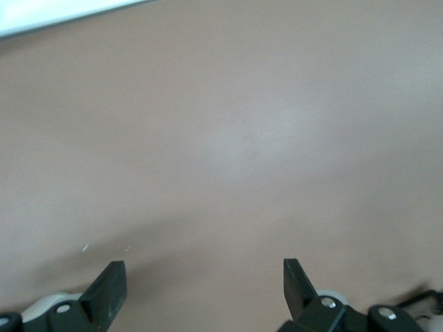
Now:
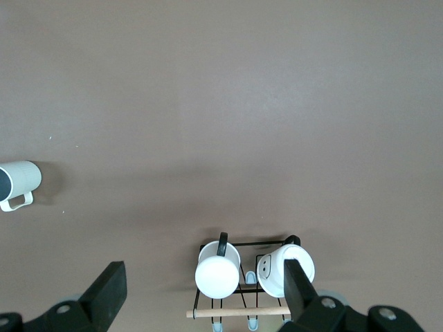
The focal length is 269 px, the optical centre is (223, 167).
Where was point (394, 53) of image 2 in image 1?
out of view
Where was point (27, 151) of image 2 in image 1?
[53, 277]
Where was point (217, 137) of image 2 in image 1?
[309, 184]
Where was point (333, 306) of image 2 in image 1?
on the gripper
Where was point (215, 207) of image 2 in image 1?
[331, 275]
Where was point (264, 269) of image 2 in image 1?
out of view
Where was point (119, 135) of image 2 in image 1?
[183, 217]
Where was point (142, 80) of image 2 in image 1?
[197, 138]
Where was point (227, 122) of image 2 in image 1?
[316, 162]
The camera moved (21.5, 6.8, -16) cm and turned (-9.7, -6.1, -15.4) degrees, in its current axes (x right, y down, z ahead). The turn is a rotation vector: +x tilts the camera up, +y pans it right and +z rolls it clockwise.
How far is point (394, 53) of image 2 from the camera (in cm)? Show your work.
Match in image 1: out of view, so can't triangulate
Estimated depth ≈ 59.0 cm
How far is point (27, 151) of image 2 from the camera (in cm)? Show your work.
Match in image 1: (53, 277)
Lens distortion: small
With the camera's turn undone = (53, 277) rotated by (9.7, 6.1, 15.4) degrees = (81, 183)
Shift in x = 81 − 27 = 54 px
Pixels from centre = 81 − 223 = -142 px
Depth = (focal length × move right − pixels from centre × move ahead) ÷ shift = (269 × 21.5 − (-142) × (-16)) ÷ 54 = (5783.5 − 2272) ÷ 54 = 3511.5 ÷ 54 = 65.0 cm
